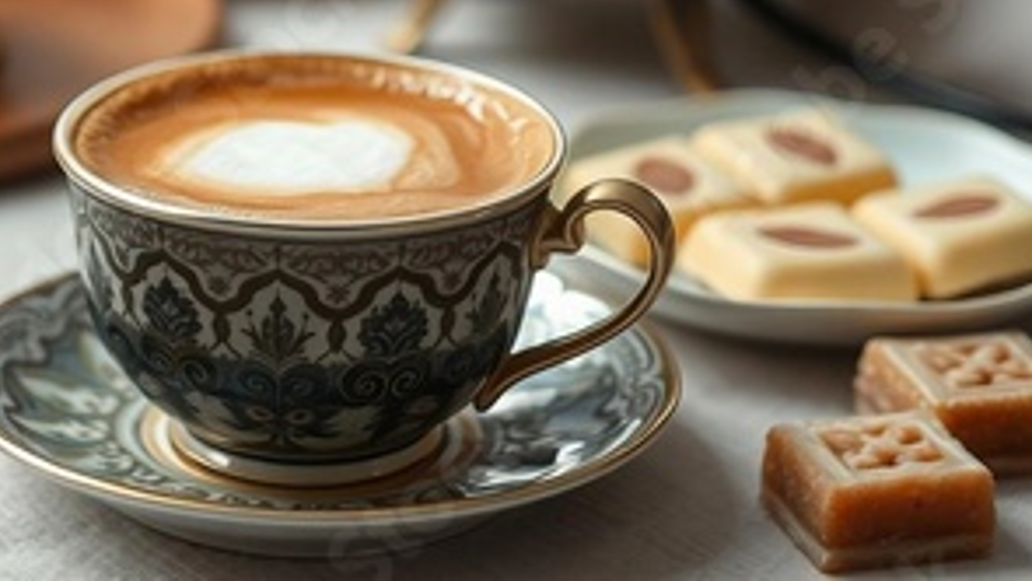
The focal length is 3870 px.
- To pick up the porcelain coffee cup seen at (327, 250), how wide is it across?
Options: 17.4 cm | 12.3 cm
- 12.3 cm
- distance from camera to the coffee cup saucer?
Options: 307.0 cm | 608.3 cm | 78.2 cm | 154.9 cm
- 78.2 cm
